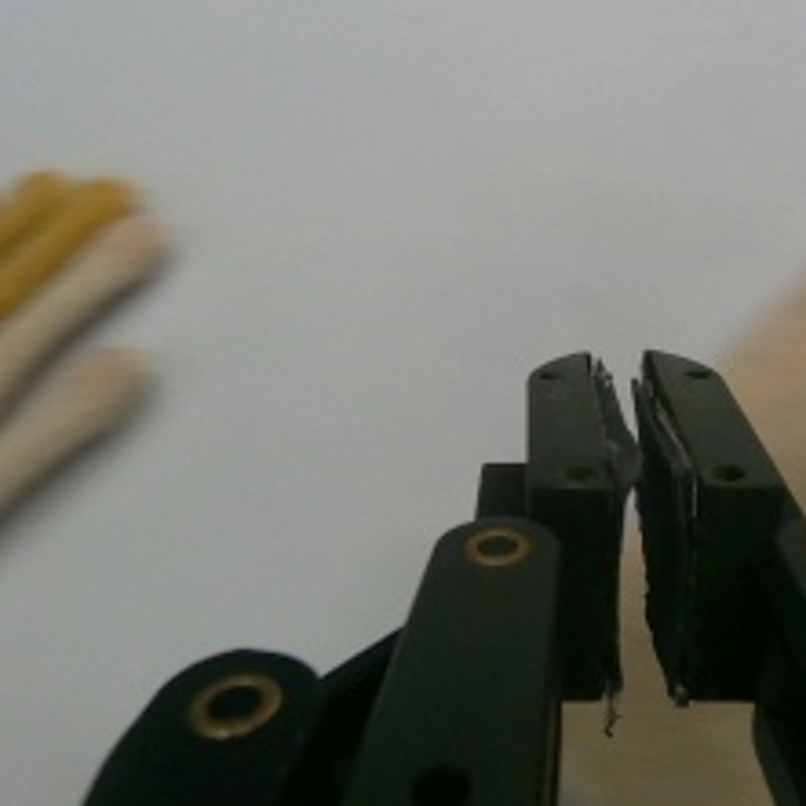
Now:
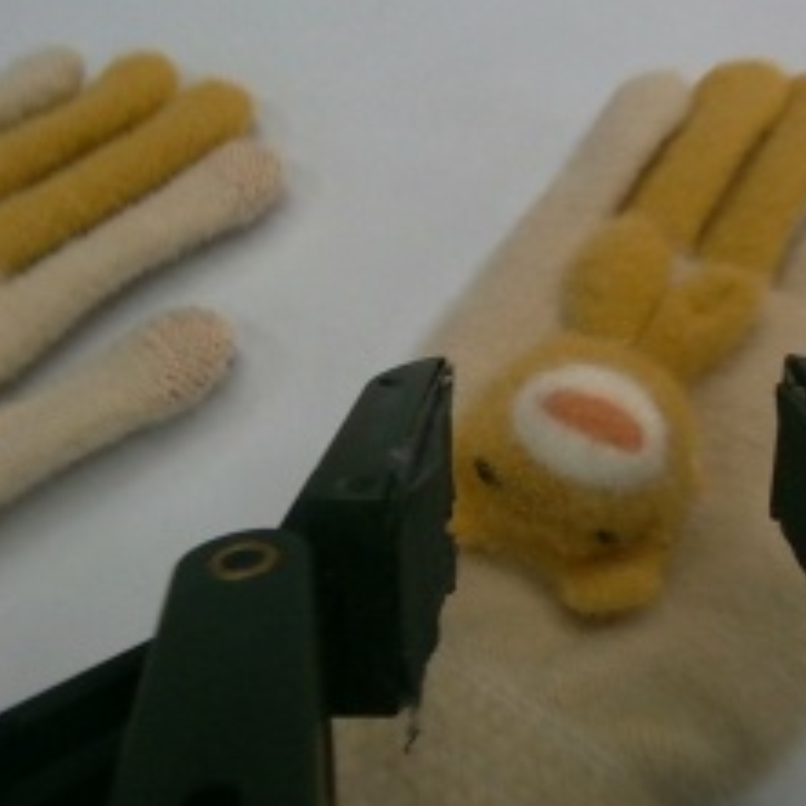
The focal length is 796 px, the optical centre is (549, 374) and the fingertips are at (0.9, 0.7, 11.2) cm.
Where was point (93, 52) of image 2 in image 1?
out of view
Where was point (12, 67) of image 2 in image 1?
out of view
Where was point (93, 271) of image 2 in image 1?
[26, 339]
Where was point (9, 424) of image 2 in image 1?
out of view
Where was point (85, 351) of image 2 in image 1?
[35, 399]
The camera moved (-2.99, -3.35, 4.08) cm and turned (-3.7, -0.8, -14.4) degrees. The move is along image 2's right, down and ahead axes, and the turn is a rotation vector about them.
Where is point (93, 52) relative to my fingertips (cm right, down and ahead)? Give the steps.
Match in image 1: out of view, so can't triangulate
Depth by eye ≈ 20.4 cm
Right of the camera = (x - centre x) * depth / focal length = (93 - 549) * 20.4 / 796 = -11.7 cm
Down from the camera = (y - centre y) * depth / focal length = (52 - 374) * 20.4 / 796 = -8.3 cm
Offset = (right, down, depth) - fingertips = (-11.7, -8.3, 20.4) - (0.9, 0.7, 11.2) = (-12.6, -9.0, 9.2) cm
Is that point where the fingertips would close? no
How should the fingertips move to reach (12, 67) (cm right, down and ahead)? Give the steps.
Match in image 1: out of view, so can't triangulate
Depth by eye ≈ 18.4 cm
Right of the camera ≈ -12.6 cm
Down from the camera ≈ -7.2 cm
Offset = (right, down, depth) - fingertips = (-12.6, -7.2, 18.4) - (0.9, 0.7, 11.2) = (-13.5, -7.9, 7.2) cm
Is that point where the fingertips would close? no
